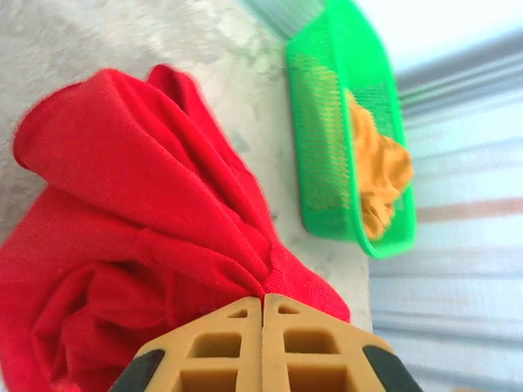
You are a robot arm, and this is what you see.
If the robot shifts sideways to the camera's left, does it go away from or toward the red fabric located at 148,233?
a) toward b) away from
a

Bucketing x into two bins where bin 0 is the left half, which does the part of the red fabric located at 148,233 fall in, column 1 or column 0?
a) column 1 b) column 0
b

